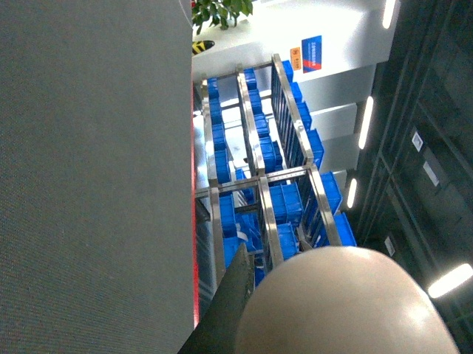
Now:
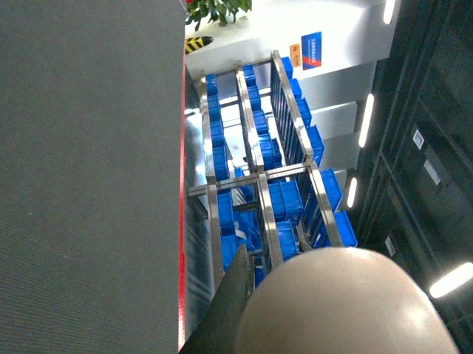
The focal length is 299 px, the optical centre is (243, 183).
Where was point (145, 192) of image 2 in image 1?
[163, 207]
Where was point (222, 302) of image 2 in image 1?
on the gripper
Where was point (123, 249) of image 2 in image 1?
[148, 260]
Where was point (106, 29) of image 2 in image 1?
[129, 62]
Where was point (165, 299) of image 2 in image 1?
[181, 303]
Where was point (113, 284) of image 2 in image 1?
[142, 291]
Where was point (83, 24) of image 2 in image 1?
[113, 63]
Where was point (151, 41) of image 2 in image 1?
[164, 64]
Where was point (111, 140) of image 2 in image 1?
[137, 164]
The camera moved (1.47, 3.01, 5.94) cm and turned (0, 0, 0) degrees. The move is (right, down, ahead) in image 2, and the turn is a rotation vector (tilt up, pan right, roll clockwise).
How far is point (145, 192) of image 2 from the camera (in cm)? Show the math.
Same point in image 1: (163, 207)
Lens distortion: small
With the camera's turn undone = (163, 207) rotated by (0, 0, 0) degrees = (163, 207)
Shift in x = 163 - 145 = 18 px
Pixels from centre = 163 - 243 = -80 px
Depth = (focal length * move right - pixels from centre * move ahead) / shift = (299 * 1.47 - (-80) * 5.94) / 18 = (439.53 - (-475.2)) / 18 = 914.73 / 18 = 50.8 cm
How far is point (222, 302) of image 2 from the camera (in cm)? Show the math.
Same point in image 1: it moves with the camera, so can't triangulate
Estimated depth: about 9.0 cm
